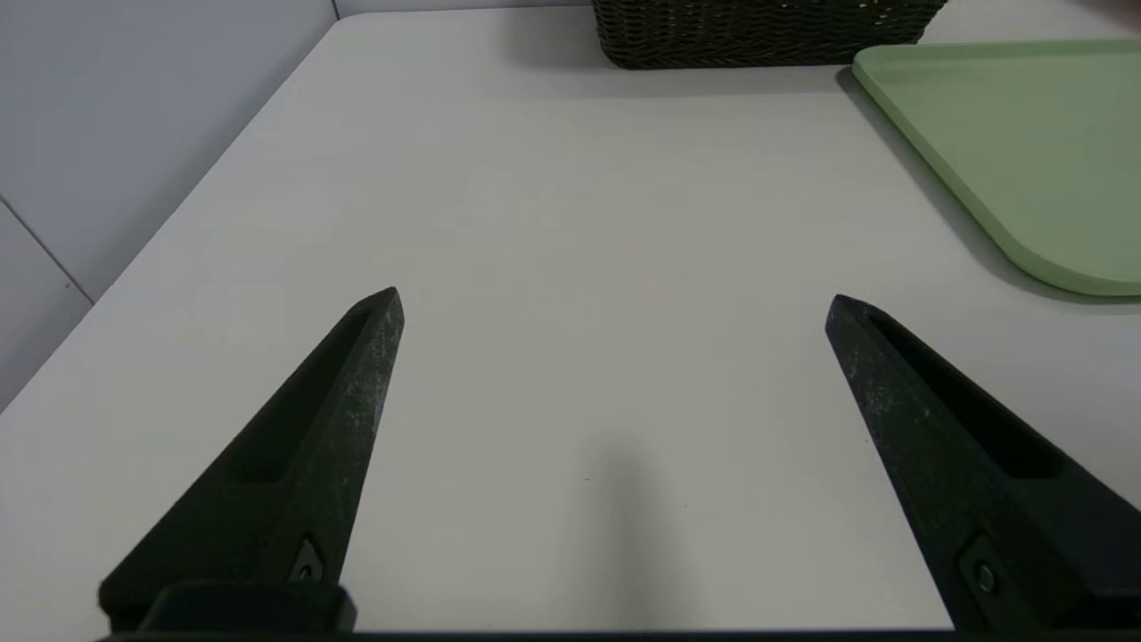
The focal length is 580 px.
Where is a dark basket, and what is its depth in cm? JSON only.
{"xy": [758, 35], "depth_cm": 41.1}
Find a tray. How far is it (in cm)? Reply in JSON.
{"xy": [1025, 143], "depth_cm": 33.5}
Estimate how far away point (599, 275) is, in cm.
26.6
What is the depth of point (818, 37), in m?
0.41
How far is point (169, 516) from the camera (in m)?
0.07
